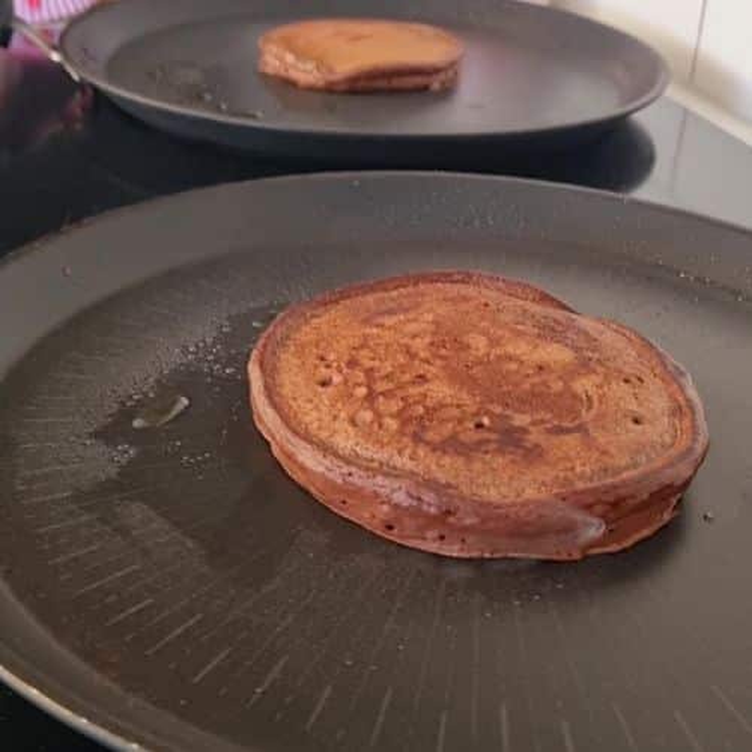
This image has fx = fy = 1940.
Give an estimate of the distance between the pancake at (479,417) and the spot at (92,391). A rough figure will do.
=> 10 centimetres.
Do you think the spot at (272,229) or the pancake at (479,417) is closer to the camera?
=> The pancake at (479,417).
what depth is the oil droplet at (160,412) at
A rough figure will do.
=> 51 centimetres.
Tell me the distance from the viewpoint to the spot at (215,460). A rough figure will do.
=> 50 centimetres.
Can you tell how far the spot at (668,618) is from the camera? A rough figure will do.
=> 45 centimetres.
